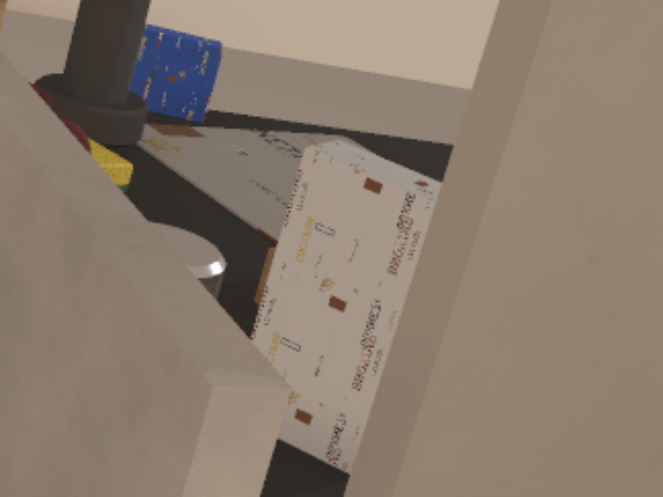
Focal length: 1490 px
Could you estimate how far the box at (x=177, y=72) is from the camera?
It's about 148.0 cm away.
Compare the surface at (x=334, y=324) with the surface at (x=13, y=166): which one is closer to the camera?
Going with the surface at (x=13, y=166).
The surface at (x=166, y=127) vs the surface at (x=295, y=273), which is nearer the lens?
The surface at (x=295, y=273) is closest.
